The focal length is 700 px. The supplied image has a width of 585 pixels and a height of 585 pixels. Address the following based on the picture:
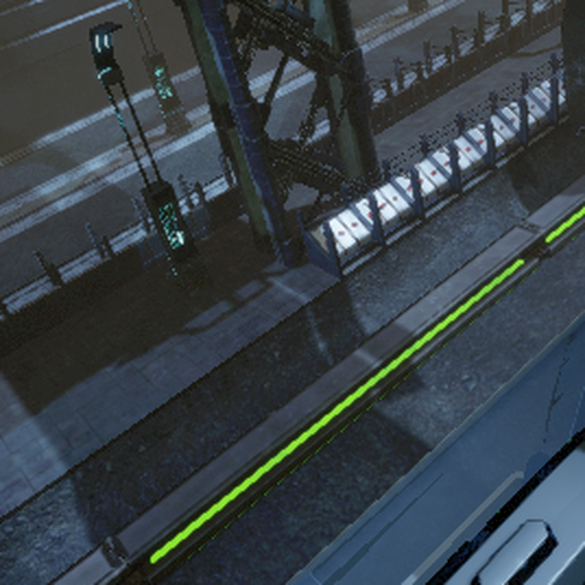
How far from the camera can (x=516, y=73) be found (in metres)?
19.6

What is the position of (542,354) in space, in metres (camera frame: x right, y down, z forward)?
(4.63, 1.13, 12.59)

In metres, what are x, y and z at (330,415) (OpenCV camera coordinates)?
(0.72, 2.17, 12.42)

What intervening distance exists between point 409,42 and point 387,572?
18535 mm

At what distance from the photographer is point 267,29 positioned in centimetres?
1230

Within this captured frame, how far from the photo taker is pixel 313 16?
44.8 ft

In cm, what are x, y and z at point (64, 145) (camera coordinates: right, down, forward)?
(-734, -483, 2317)

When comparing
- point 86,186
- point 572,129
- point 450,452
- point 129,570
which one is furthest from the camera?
point 86,186

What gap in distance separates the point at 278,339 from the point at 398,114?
8.52 m

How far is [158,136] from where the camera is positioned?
72.3ft

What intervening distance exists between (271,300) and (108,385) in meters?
3.47

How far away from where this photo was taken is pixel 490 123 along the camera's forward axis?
49.4ft

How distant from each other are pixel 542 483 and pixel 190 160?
693 inches

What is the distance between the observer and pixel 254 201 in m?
14.4

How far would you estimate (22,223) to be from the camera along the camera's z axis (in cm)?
1932

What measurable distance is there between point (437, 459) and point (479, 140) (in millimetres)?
8009

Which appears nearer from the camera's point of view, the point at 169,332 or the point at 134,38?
the point at 169,332

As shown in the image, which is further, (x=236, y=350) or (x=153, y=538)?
(x=236, y=350)

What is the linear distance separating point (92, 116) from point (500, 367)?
17.8 meters

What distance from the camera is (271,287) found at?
14374mm

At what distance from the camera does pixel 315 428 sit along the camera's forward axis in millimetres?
12276

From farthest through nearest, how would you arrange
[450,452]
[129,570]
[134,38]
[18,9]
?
[134,38], [18,9], [450,452], [129,570]
